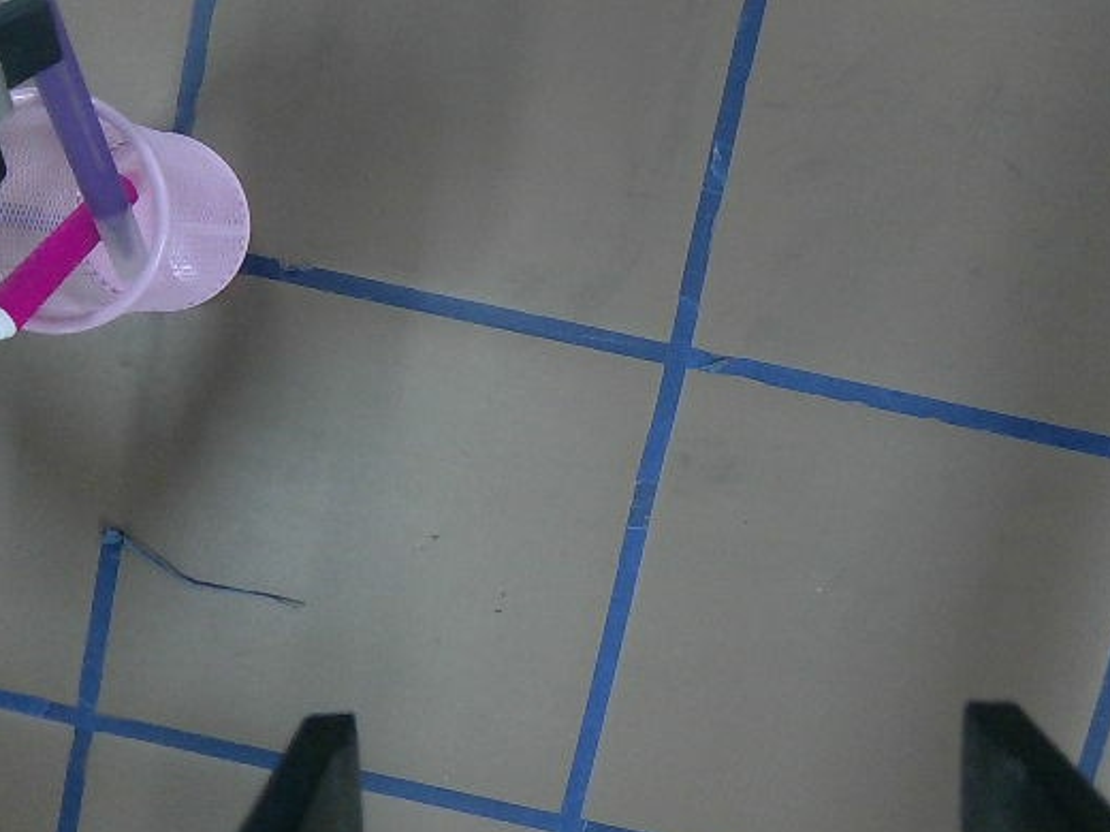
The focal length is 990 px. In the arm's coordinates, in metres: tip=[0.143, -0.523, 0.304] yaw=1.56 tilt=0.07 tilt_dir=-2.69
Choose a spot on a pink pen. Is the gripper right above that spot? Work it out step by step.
Pink pen: pixel (67, 246)
Where the gripper would land: (628, 462)
Error right in the picture ≈ -0.206 m
Error up in the picture ≈ 0.098 m
Picture right, in the arm's axes = (cos(yaw), sin(yaw)) = (cos(1.56), sin(1.56)) = (0.011, 1.000)
Picture up, in the arm's axes = (-sin(yaw), cos(yaw)) = (-1.000, 0.011)
Move = error right × picture right + error up × picture up = -0.206 × (0.011, 1.000) + 0.098 × (-1.000, 0.011) = (-0.100, -0.205) m
Goal = tip + move = (0.143, -0.523) + (-0.100, -0.205) = (0.043, -0.728) m
Distance to move = √((-0.100)² + (-0.205)²) = 0.228 m
Lined up (within 0.02 m)? 0.228 ≥ 0.02, so no
